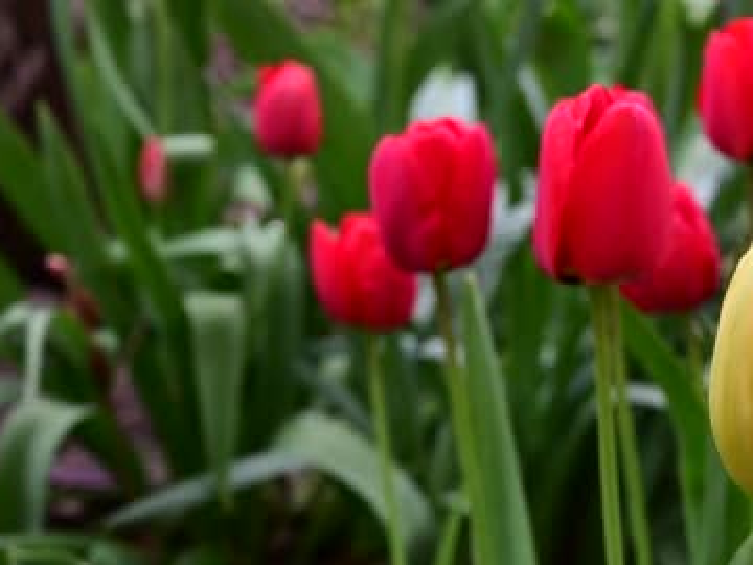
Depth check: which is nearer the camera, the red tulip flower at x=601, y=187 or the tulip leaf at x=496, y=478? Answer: red tulip flower
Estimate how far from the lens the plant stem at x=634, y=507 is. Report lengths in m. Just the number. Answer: 0.915
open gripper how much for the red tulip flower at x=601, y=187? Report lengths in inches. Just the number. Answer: 1.5
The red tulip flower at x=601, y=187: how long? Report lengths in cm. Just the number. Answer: 5.8
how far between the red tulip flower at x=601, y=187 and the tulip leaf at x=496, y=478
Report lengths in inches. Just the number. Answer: 7.4
